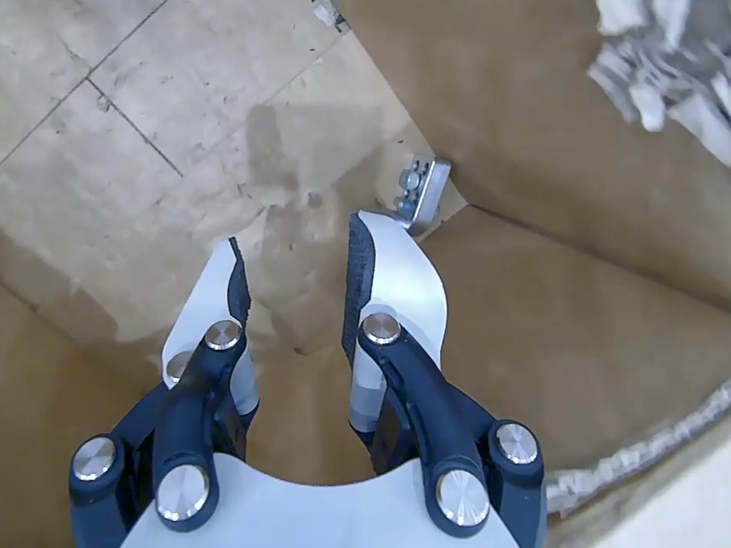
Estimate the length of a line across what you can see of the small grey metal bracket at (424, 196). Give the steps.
Physical size ~ 2.3 cm
Opposite edges: (401, 189), (439, 201)
Size in the image = sqrt((439 - 401)**2 + (201 - 189)**2) = 40 px
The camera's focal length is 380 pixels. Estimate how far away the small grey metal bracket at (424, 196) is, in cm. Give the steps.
Distance from the camera = focal length * physical size / size in the image = 380 * 2.3 / 40 = 21.8 cm
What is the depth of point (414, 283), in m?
0.098
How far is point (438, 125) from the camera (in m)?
0.187
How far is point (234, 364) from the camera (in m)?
0.081
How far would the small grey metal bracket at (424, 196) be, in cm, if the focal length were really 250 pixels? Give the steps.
Distance from the camera = focal length * physical size / size in the image = 250 * 2.3 / 40 = 14.4 cm
